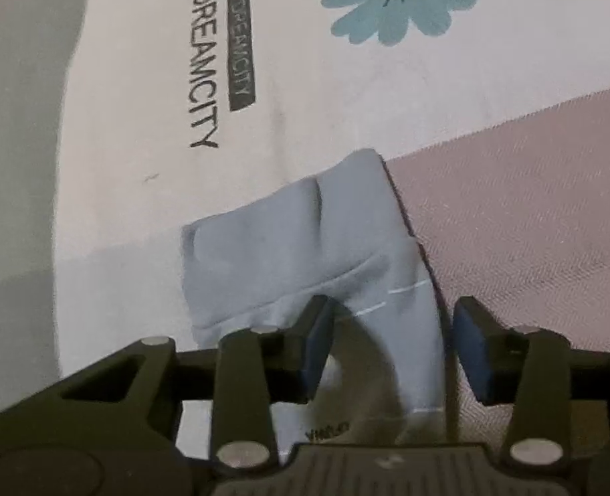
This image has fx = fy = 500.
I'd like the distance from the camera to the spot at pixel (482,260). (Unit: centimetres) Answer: around 15.9 cm
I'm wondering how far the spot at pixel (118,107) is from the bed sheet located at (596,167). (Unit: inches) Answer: around 9.2 in
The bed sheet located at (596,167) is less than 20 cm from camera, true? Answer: yes
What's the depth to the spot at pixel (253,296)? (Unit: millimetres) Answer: around 190 mm
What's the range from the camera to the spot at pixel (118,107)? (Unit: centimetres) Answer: around 25.3 cm
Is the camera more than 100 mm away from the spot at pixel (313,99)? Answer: yes
